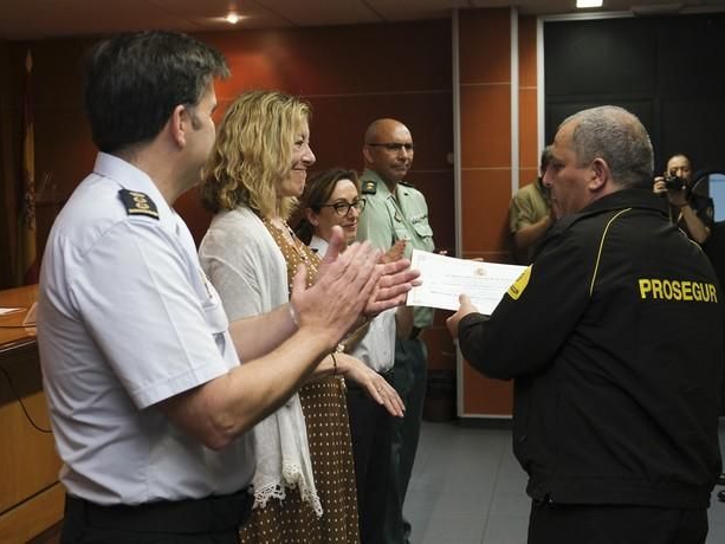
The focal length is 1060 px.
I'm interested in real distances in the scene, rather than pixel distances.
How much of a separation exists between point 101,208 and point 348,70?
20.2ft

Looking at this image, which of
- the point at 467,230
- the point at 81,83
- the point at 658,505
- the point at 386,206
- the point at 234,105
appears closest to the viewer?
the point at 81,83

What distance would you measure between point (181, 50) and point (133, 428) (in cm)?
59

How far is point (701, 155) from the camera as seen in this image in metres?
7.02

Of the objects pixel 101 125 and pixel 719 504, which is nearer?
pixel 101 125

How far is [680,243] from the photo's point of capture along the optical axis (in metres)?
2.32

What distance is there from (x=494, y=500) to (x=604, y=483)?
310cm

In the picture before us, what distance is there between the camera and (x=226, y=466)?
1.70 metres

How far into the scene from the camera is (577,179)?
7.76ft

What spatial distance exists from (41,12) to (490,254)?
10.9 feet

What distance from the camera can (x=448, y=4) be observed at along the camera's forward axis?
669 centimetres

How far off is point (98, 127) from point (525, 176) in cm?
554

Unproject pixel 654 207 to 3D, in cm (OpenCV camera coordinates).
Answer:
(64, -14, 235)

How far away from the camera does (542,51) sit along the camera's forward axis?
277 inches

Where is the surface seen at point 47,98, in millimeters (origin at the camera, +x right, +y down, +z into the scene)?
(-2377, -1309, 7994)

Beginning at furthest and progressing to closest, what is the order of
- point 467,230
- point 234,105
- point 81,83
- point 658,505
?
point 467,230
point 234,105
point 658,505
point 81,83

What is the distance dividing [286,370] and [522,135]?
562cm

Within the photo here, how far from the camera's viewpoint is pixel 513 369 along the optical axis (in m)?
2.31

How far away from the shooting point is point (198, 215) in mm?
7841

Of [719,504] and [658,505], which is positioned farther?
[719,504]

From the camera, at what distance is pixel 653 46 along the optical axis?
703 centimetres

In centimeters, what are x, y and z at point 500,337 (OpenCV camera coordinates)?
(30, 14, 230)

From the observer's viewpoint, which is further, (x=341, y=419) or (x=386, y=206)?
(x=386, y=206)
